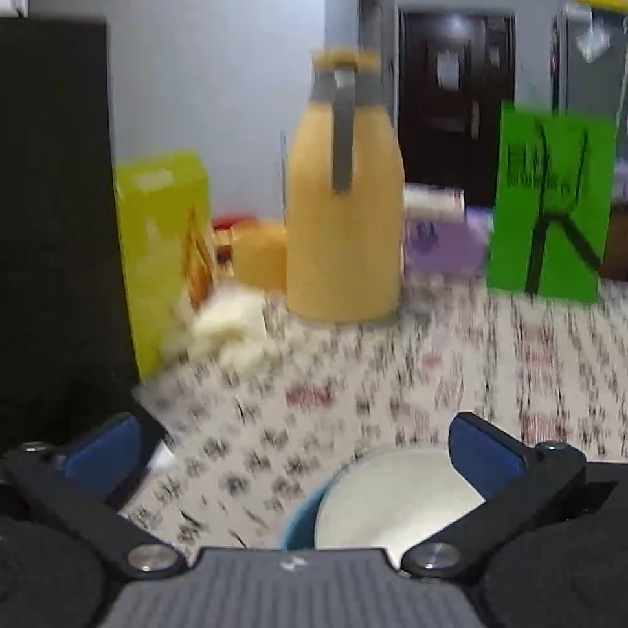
Operator: If the robot picked up the yellow jug, which horizontal direction would it need to carry it to reach the green bag located at 555,160?
Robot: right
Operator: Does the yellow jug measure under 73 mm across?
Robot: No.
